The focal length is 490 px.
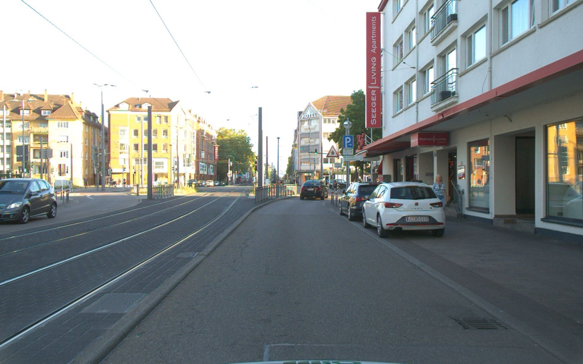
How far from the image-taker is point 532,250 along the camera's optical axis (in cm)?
1024

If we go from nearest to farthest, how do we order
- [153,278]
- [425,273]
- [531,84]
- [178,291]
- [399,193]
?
[178,291]
[153,278]
[425,273]
[531,84]
[399,193]

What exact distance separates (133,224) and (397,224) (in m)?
8.49

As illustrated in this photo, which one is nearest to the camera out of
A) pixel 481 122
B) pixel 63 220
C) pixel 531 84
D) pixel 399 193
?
pixel 531 84

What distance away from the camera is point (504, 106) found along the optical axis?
1360 cm

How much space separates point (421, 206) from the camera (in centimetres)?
1274

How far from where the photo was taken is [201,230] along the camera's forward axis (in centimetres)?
1406

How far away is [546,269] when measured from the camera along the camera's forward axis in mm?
8224

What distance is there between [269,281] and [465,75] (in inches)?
543

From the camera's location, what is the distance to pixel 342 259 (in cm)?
954

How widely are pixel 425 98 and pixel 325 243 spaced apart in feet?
45.5

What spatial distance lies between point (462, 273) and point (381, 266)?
1461mm

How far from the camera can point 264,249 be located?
10.9 m

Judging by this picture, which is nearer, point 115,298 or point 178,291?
point 115,298

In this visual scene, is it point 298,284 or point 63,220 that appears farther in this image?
point 63,220

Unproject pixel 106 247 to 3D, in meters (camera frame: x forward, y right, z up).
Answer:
(10.79, -4.19, -1.45)

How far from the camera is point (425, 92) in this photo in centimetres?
2482

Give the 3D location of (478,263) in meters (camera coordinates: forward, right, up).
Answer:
(9.07, 3.38, -1.48)

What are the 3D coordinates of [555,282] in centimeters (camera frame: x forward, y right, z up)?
(725, 384, -146)

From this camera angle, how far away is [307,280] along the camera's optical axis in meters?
7.61

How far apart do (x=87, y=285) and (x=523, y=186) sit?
13.9 metres

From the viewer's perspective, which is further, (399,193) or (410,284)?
(399,193)

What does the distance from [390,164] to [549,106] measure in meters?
19.4
